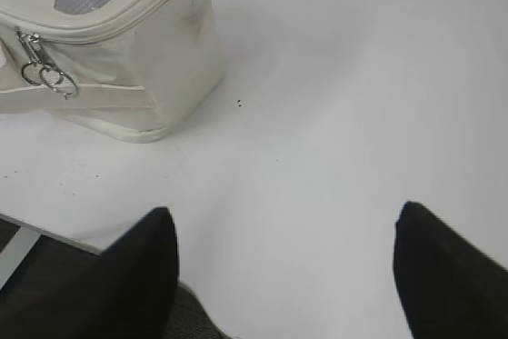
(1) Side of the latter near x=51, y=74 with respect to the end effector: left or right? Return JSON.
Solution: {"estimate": "left"}
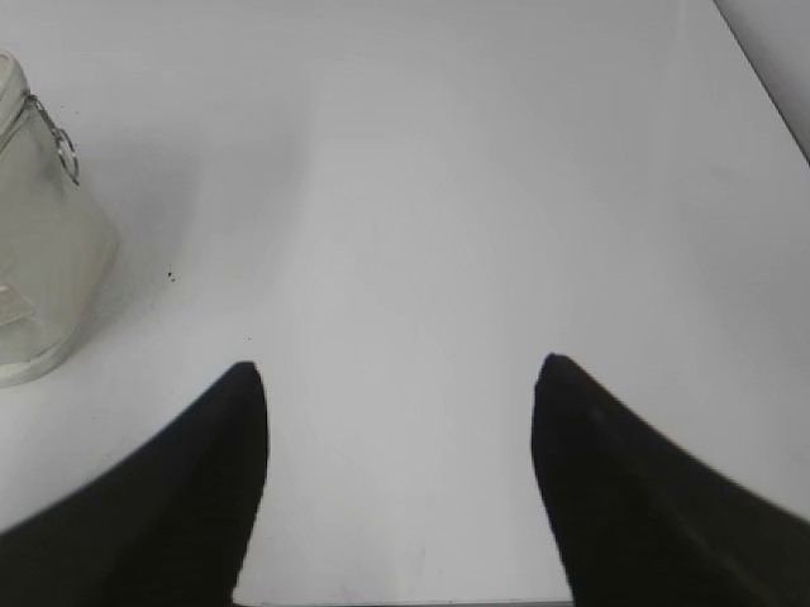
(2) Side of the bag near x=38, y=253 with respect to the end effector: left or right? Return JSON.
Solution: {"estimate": "left"}
